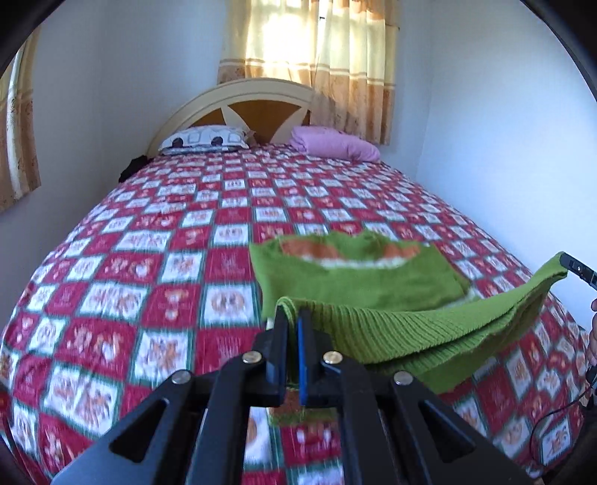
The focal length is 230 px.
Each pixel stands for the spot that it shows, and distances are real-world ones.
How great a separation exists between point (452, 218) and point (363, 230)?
0.502 m

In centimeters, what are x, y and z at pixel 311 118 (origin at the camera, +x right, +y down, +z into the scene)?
(15.5, -105.1, 152.1)

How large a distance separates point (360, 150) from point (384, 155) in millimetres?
735

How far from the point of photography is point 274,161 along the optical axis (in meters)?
1.091

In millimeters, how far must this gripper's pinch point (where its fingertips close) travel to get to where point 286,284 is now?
211

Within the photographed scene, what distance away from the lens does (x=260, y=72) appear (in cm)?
129.0

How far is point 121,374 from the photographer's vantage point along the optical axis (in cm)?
19.7

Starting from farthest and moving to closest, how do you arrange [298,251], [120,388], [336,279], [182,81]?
[182,81] > [298,251] > [336,279] > [120,388]

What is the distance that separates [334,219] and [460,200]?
165.2cm

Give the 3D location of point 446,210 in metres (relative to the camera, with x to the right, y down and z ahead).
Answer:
(0.645, -0.186, 0.782)

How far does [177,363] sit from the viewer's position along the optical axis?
23.1 centimetres

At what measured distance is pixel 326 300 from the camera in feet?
1.079

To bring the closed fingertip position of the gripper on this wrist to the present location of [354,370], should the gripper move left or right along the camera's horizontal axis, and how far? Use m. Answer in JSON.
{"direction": "right", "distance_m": 0.021}

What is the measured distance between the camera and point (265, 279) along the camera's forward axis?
0.339 meters

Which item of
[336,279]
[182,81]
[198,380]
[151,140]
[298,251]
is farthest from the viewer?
[151,140]

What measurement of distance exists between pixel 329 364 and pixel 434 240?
0.629 meters

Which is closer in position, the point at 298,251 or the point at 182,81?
the point at 298,251

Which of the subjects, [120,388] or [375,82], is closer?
[120,388]

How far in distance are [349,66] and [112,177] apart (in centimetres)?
213.1

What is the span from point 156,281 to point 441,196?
7.220 ft

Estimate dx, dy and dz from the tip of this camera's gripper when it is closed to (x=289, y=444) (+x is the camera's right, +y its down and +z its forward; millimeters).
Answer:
(-1, 153, 39)

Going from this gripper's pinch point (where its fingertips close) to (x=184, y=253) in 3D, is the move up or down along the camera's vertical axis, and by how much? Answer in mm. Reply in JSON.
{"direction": "up", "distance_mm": 37}

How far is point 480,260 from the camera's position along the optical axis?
19.34 inches

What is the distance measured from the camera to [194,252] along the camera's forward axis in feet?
1.375

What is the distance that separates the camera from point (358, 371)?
0.068 metres

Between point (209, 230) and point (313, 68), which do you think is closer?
point (209, 230)

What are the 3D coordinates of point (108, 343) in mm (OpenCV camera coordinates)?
(-257, 123, 225)
